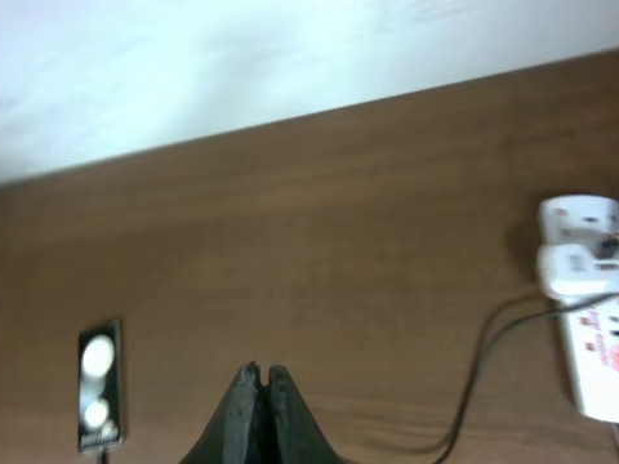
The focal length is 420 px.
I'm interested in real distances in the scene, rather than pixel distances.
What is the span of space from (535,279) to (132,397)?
50.3 centimetres

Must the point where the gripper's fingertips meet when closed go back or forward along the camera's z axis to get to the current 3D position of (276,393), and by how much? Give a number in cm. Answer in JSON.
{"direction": "back", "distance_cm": 1.8}

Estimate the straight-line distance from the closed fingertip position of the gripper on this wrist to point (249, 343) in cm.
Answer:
43.8

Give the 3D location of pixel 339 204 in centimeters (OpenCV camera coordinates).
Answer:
(3.8, -3.6, 55.5)

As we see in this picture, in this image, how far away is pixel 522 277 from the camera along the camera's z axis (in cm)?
45.8

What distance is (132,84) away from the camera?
0.561 m

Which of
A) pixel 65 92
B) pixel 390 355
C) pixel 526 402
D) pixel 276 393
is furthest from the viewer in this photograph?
pixel 65 92

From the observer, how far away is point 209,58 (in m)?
0.524

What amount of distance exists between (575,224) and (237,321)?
38.6 cm

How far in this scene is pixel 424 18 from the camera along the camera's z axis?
482 millimetres

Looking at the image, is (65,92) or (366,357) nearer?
(366,357)

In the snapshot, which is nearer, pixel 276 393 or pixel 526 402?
pixel 276 393

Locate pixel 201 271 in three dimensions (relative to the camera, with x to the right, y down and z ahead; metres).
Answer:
(-0.152, 0.055, 0.578)

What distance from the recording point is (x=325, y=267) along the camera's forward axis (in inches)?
20.70

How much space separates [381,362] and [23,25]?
57.4cm

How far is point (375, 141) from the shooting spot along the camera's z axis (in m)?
0.576

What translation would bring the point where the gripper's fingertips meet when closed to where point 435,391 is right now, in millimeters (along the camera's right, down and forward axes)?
(137, 128, 345)

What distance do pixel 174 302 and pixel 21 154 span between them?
44.0cm

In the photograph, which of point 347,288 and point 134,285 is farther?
point 134,285

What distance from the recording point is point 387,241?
516 millimetres

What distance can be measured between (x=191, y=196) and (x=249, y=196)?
10.1cm

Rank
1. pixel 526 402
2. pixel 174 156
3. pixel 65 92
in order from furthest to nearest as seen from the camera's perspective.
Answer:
pixel 174 156
pixel 65 92
pixel 526 402

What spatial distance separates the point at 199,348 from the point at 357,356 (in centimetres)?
20.5

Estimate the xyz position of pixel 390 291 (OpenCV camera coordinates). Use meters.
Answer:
(0.091, 0.069, 0.492)

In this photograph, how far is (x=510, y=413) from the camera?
415 millimetres

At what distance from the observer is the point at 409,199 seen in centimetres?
52.9

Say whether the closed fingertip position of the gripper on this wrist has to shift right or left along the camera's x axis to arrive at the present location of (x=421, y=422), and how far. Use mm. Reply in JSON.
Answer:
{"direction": "right", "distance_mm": 121}
